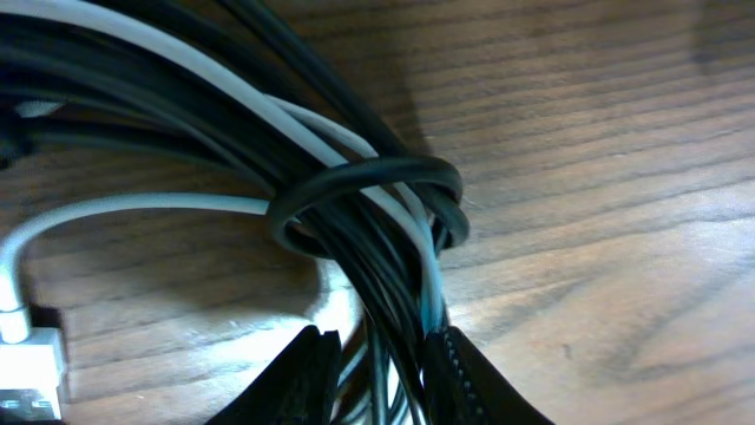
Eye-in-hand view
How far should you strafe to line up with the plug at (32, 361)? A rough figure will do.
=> 8 cm to the left
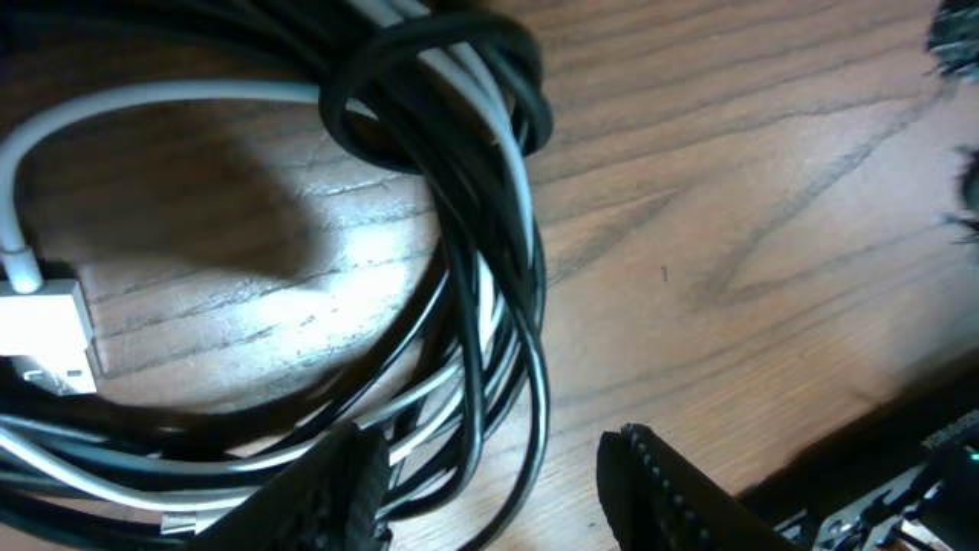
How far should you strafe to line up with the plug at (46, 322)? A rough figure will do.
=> 8 cm to the left
